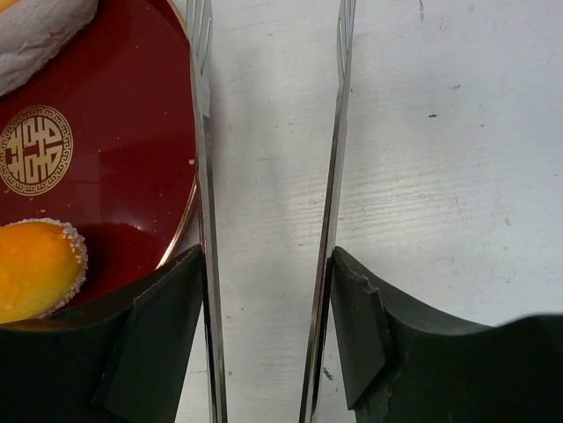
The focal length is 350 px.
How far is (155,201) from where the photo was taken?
0.234m

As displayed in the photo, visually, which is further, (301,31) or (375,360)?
(301,31)

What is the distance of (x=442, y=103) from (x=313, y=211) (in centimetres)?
10.0

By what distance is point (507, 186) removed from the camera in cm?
19.2

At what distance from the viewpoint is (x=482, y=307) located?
7.47 inches

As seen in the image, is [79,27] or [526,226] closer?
[526,226]

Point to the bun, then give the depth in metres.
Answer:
(31,269), 0.192 metres

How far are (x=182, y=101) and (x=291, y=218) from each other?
11.0 cm

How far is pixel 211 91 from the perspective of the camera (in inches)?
9.28

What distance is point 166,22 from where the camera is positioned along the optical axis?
0.242 metres

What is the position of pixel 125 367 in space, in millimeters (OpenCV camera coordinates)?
(-34, 33, 74)

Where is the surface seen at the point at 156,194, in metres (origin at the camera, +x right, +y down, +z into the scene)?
(-0.086, -0.015, 0.234)

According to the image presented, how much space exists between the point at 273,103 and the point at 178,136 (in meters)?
0.068

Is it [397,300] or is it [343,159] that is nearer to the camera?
[397,300]

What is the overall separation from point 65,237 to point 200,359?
0.362ft

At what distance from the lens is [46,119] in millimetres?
259

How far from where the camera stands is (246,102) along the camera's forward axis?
23.0 centimetres

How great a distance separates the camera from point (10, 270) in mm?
192
